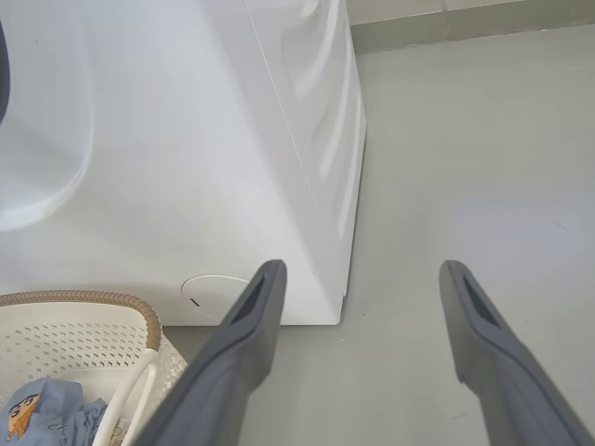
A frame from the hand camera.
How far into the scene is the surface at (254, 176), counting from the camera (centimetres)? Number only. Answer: 26.8
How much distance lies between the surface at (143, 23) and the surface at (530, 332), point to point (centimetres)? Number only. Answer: 41.0
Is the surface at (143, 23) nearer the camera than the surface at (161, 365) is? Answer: yes
